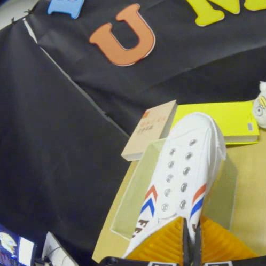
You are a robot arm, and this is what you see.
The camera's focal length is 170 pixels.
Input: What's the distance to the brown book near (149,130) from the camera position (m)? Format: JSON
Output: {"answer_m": 0.587}
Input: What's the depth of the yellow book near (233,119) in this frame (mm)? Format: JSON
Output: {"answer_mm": 433}
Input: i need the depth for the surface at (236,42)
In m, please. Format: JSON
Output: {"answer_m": 0.453}
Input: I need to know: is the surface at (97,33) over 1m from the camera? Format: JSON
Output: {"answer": false}
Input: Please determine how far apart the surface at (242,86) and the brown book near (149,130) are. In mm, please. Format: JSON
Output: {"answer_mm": 420}
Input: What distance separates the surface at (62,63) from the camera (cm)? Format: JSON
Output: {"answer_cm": 85.2}
